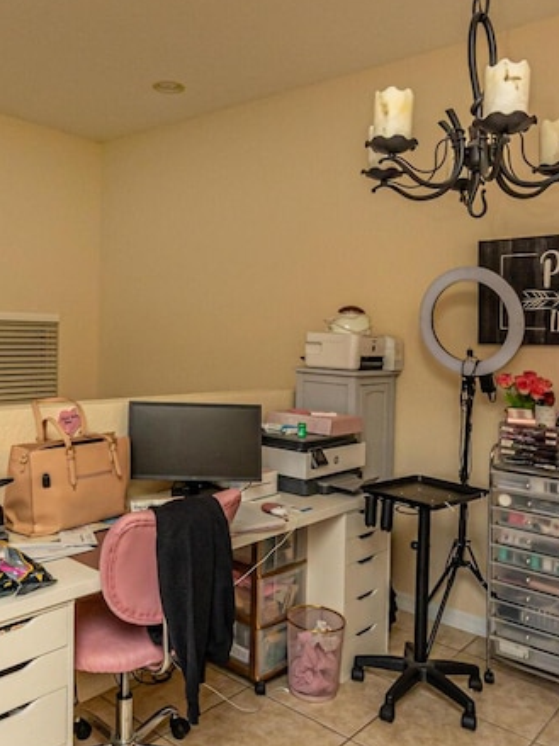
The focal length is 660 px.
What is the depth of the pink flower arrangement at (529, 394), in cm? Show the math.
Edge pixels: (499, 392), (554, 392)
Real span ≈ 24.0 cm
Apparent span = 554 - 499 = 55 px
Distance from the camera = focal length · real span / apparent span = 660 · 24.0 / 55 = 288.0 cm
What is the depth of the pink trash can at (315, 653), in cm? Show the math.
Edge pixels: (315, 606), (309, 699)
Real span ≈ 38.6 cm
Apparent span = √((315 - 309)² + (699 - 606)²) = 93 px
Distance from the camera = focal length · real span / apparent span = 660 · 38.6 / 93 = 273.9 cm
